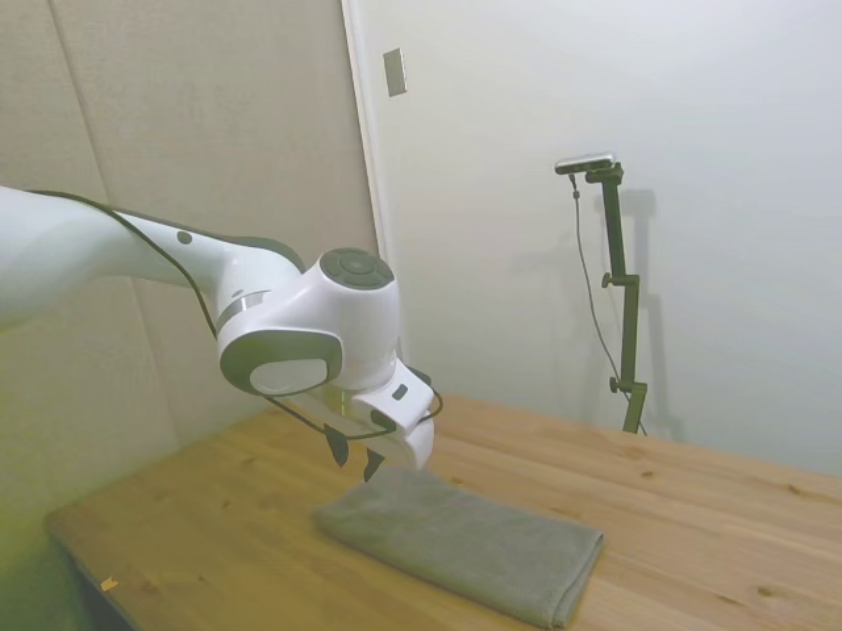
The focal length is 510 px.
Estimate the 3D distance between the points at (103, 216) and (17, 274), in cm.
10.4
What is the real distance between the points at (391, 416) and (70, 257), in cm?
31.7
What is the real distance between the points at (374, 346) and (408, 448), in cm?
14.8
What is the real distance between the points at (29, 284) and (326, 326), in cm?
22.0
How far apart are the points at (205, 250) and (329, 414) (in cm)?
24.5
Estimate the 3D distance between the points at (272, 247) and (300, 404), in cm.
21.3
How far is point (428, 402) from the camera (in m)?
0.571
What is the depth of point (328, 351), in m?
0.472
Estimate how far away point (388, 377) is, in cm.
55.2
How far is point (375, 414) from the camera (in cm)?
55.0
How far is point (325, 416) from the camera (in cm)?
63.8
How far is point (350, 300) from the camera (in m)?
0.462
